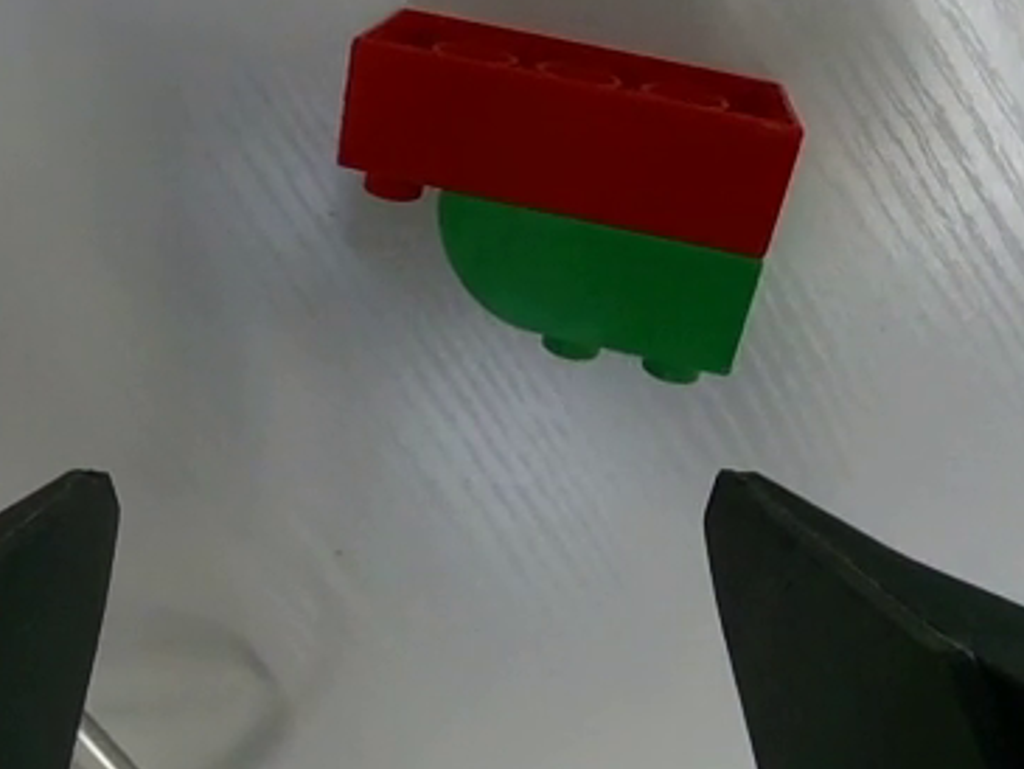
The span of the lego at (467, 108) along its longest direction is 6.2 centimeters.
